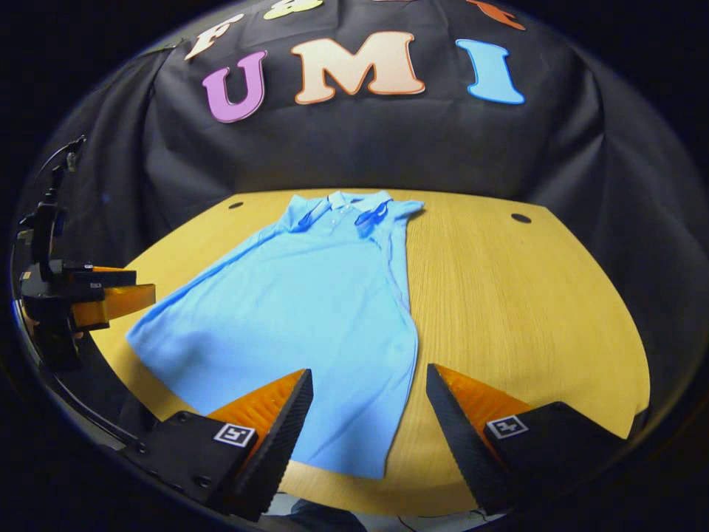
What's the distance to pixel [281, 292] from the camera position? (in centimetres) 30.5 cm
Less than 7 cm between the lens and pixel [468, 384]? no
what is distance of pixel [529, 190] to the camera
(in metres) 0.535 m
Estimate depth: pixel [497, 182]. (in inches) 21.6 in
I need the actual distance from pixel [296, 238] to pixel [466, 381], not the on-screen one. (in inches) 15.2 in
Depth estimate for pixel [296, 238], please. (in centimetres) 42.7 cm
